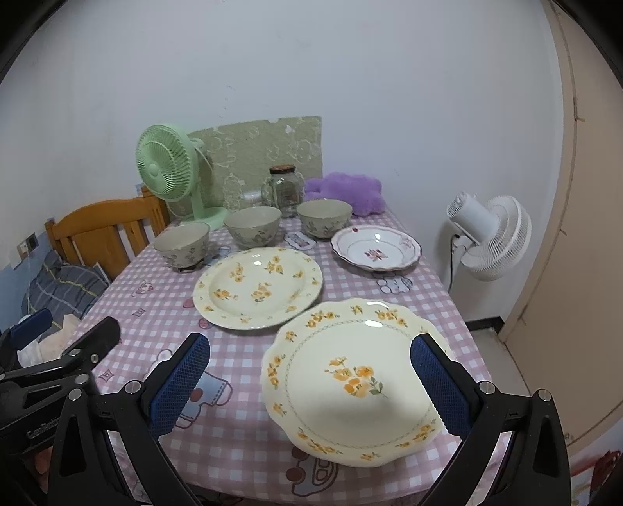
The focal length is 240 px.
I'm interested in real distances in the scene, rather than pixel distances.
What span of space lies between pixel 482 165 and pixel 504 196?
16.3 centimetres

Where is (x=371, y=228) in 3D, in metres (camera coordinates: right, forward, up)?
(0.134, 0.526, 0.055)

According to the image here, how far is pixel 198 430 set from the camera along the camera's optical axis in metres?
0.19

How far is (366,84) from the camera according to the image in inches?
22.40

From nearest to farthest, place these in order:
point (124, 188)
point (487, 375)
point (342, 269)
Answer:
point (487, 375) < point (342, 269) < point (124, 188)

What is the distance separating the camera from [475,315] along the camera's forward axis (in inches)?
41.55

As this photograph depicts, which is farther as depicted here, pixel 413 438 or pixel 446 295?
pixel 446 295

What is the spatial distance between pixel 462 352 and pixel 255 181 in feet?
2.30

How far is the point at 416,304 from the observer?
349 mm

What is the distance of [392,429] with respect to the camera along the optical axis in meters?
0.18

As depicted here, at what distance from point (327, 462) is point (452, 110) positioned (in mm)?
901

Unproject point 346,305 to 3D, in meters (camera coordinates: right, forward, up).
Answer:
(0.047, 0.313, -0.069)

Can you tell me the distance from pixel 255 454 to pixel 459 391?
0.700 feet

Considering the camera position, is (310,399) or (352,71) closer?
(310,399)

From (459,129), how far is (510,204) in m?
0.29

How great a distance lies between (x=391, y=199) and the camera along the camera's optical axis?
29.49 inches

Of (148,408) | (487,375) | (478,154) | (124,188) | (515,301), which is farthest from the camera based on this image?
(515,301)

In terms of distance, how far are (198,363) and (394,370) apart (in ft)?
0.76

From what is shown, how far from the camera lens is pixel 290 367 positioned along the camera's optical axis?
0.25 metres

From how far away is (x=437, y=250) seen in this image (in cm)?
84.1

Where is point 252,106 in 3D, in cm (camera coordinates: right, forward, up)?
(-17.3, 60.5, 43.9)

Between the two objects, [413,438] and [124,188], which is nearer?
[413,438]

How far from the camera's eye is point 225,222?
493 millimetres
